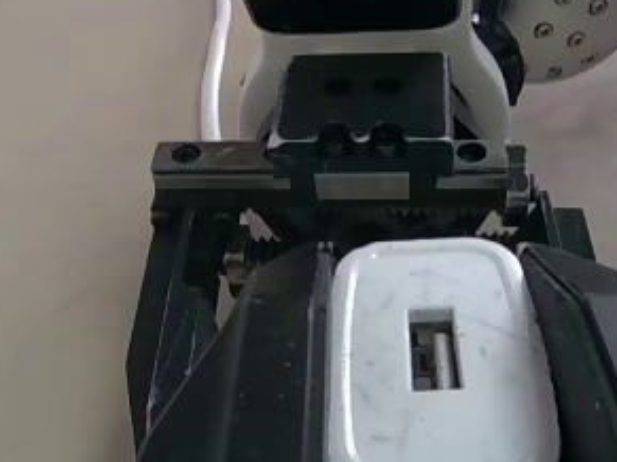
I'm trying to figure out if the point at (81, 352) or the point at (418, 81) is closer to the camera. Which?
The point at (418, 81) is in front.
Which one is farther, camera-wise: the point at (501, 5) or the point at (369, 145)?
The point at (501, 5) is further.
Give the depth of the point at (321, 234) relative to the camera.
I'd say 16.9cm.
How far into the scene is the point at (395, 107), counting from the camera?
16.2cm.
Based on this photo, what's the distance between the point at (501, 5) and the point at (56, 304)?
Best guess: 14.7cm.
What's the length of the vector from the point at (369, 145) to the point at (321, 234)?
My estimate is 2.2cm.
